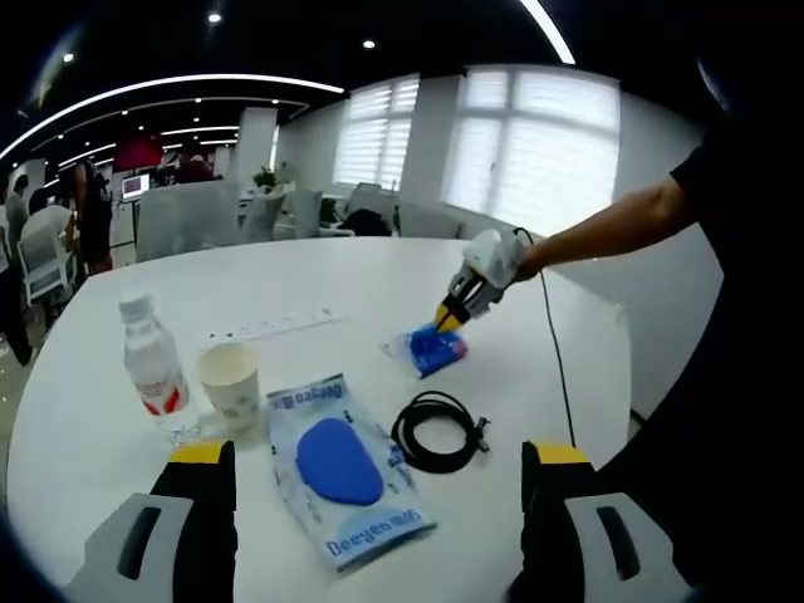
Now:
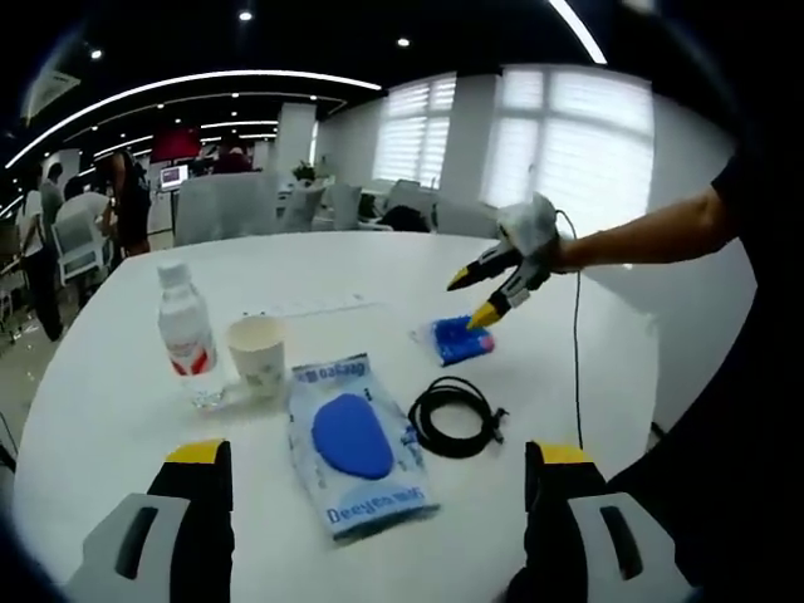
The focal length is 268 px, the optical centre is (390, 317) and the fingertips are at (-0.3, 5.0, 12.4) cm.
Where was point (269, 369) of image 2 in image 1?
[244, 401]
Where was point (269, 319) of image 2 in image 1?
[239, 346]
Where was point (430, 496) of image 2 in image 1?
[426, 516]
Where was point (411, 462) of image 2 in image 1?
[401, 484]
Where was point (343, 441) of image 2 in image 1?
[330, 469]
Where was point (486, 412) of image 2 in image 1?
[469, 424]
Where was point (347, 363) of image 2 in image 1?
[323, 386]
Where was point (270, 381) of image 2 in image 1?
[246, 412]
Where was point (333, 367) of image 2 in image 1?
[309, 391]
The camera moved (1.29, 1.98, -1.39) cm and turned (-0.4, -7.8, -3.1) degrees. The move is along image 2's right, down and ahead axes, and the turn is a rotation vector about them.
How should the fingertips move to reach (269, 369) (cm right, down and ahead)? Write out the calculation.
Same point in image 1: (244, 401)
Lens distortion: too large to triangulate
Estimated depth ≈ 26.8 cm
Right of the camera ≈ -13.3 cm
Down from the camera ≈ 5.7 cm
Offset = (right, down, depth) − fingertips = (-13.3, 5.7, 26.8) − (-0.3, 5.0, 12.4) = (-13.0, 0.7, 14.4) cm
Between the fingers? no
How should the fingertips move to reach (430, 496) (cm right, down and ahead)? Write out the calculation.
Same point in image 1: (426, 516)
Lens distortion: too large to triangulate
Estimated depth ≈ 21.4 cm
Right of the camera ≈ 3.9 cm
Down from the camera ≈ 17.2 cm
Offset = (right, down, depth) − fingertips = (3.9, 17.2, 21.4) − (-0.3, 5.0, 12.4) = (4.2, 12.2, 9.0) cm
Between the fingers? no
